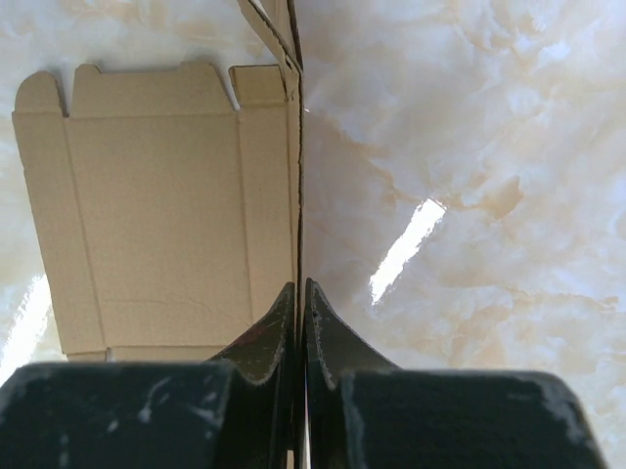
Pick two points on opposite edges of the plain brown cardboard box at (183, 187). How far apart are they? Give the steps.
Actual size ≈ 14.0 cm
Edges: (34, 220), (298, 163)
Apparent size = √((298 - 34)² + (220 - 163)²) = 270 px
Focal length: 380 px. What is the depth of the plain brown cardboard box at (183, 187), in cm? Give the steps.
Depth = focal length · actual size / apparent size = 380 · 14.0 / 270 = 19.7 cm
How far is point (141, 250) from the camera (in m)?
0.197
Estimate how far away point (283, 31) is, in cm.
16.9
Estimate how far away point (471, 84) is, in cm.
16.9
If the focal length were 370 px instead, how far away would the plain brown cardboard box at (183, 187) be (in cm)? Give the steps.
Depth = focal length · actual size / apparent size = 370 · 14.0 / 270 = 19.2 cm
